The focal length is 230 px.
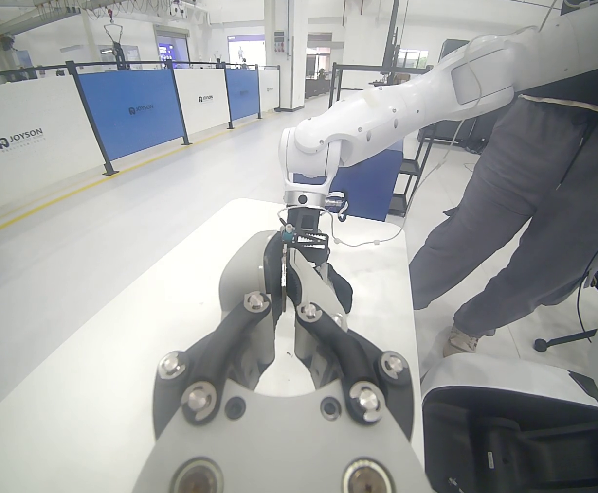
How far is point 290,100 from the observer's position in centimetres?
618.4

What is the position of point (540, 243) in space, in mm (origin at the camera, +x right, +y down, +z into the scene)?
(706, -9, 665)

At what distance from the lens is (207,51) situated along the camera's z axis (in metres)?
5.481

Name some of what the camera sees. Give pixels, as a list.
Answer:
- key (284,275)

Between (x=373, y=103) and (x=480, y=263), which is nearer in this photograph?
(x=373, y=103)

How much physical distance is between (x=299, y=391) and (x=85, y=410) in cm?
30.9

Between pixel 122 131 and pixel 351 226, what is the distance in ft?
11.043

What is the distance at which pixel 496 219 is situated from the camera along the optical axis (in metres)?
0.706

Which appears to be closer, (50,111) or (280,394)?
(280,394)

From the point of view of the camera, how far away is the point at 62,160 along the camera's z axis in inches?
84.89

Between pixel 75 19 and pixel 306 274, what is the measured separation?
6.332 m

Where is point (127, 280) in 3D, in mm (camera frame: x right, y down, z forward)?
(-1043, 208, 1332)

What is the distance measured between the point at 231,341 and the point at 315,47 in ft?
26.546

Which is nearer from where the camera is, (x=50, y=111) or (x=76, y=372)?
(x=76, y=372)

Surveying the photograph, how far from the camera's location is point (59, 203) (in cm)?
207.1

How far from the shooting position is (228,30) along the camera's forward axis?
5.481 m

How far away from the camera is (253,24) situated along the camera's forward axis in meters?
5.351

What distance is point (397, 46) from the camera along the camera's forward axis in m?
2.887
